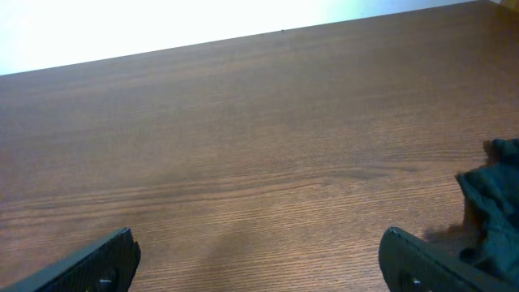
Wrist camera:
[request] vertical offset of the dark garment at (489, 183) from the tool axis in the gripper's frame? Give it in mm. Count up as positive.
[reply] -64
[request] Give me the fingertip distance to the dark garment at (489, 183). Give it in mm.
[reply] 266
